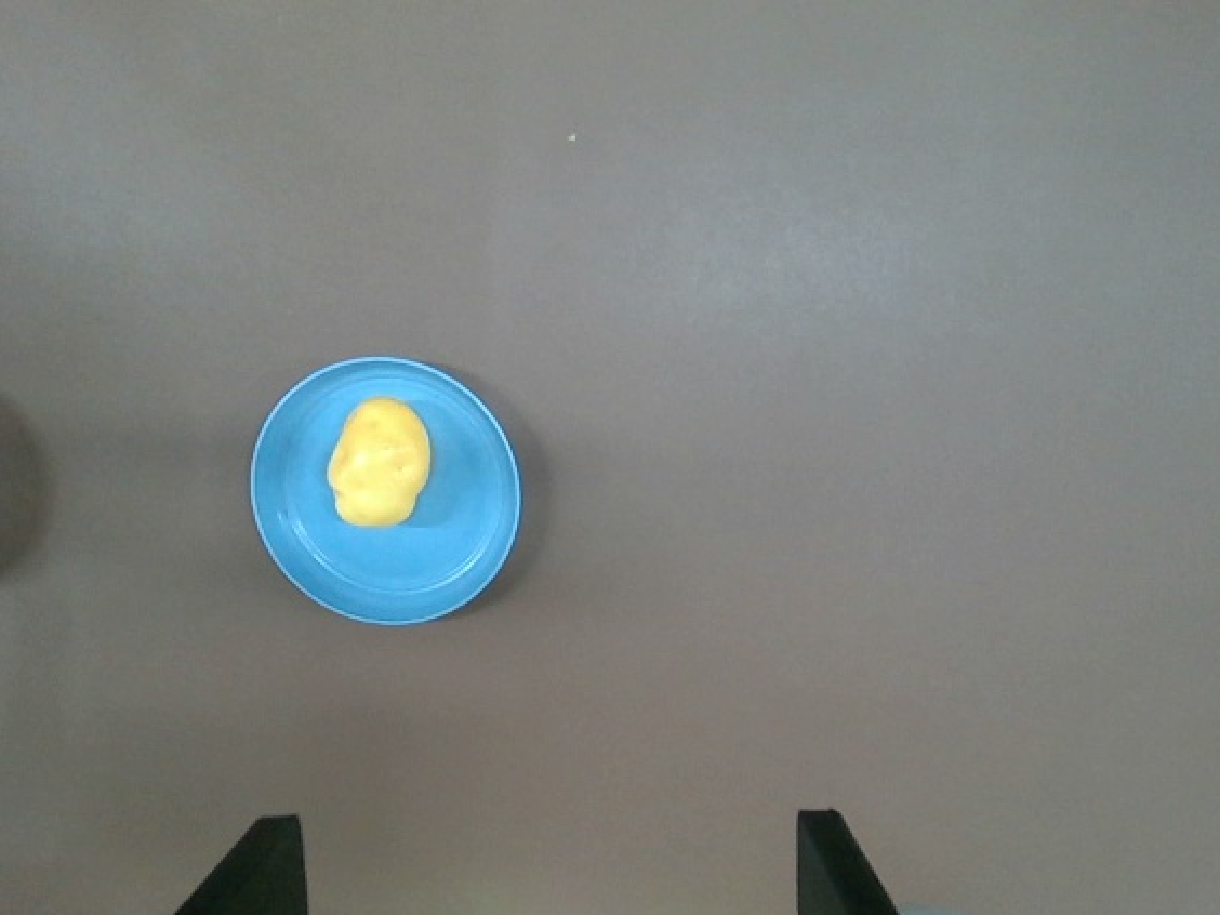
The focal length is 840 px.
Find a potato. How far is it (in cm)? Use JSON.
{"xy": [379, 463], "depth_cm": 57.6}
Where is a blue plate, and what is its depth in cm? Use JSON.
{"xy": [461, 552], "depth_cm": 63.1}
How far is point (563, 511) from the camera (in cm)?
62.8
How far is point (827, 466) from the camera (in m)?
0.614
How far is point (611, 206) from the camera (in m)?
0.580
